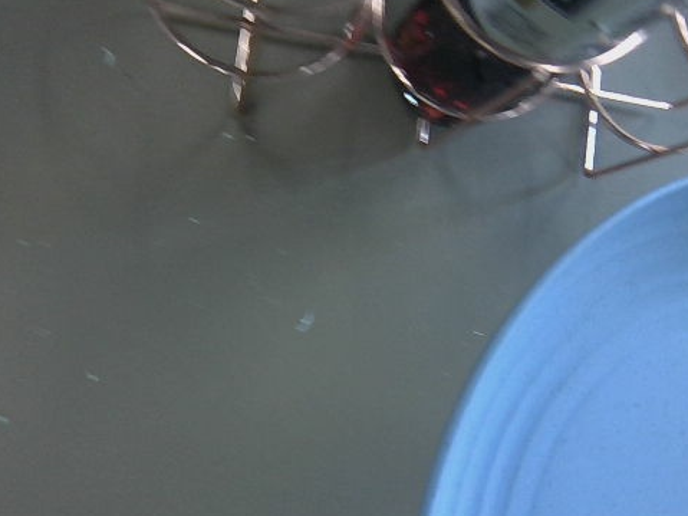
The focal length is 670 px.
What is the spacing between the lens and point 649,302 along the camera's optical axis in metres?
0.191

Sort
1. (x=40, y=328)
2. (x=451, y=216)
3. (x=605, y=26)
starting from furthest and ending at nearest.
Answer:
(x=451, y=216) > (x=40, y=328) > (x=605, y=26)

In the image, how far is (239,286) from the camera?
29.9cm

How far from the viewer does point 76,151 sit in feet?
0.945

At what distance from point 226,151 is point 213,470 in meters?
0.141

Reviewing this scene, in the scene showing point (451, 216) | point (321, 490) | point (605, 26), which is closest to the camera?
point (605, 26)

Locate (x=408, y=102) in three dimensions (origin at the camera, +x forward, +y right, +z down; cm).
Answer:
(32.3, 3.1, -7.5)

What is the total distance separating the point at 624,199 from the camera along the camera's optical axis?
345 millimetres

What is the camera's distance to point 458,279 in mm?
322

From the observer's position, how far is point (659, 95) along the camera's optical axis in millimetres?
354

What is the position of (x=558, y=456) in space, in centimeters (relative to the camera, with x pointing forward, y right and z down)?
(18.4, 6.0, 5.6)

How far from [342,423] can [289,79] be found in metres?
0.160

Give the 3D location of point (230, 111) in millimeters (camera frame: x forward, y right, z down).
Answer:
(304, -51, -66)

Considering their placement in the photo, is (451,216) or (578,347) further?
(451,216)

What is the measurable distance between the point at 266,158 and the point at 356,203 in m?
0.046

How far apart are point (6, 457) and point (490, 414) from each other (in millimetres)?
206

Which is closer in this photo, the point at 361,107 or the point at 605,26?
the point at 605,26

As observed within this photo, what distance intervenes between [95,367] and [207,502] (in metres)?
0.075

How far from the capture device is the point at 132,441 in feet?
0.930

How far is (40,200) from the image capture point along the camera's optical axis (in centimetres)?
28.3

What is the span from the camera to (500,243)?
12.90 inches

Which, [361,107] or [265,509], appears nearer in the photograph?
[265,509]
